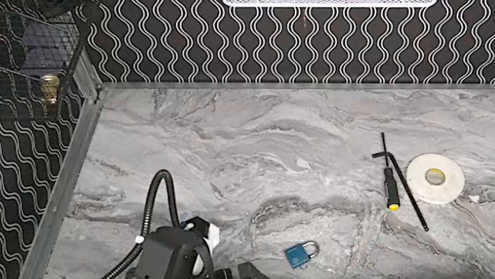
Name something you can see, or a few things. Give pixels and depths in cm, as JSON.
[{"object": "white tape roll", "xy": [437, 179], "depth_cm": 106.0}, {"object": "black wire basket", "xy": [9, 52], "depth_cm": 94.4}, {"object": "brass padlock in basket", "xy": [49, 81], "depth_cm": 82.5}, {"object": "black hex key", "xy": [388, 154], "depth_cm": 109.5}, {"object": "black yellow screwdriver", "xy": [390, 192], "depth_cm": 102.1}]
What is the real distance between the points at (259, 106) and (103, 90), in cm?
38.3
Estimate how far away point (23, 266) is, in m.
0.989
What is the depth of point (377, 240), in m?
0.977
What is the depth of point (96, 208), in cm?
102.1
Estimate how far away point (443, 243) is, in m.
0.975
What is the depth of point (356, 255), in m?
0.957
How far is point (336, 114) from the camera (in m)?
1.175
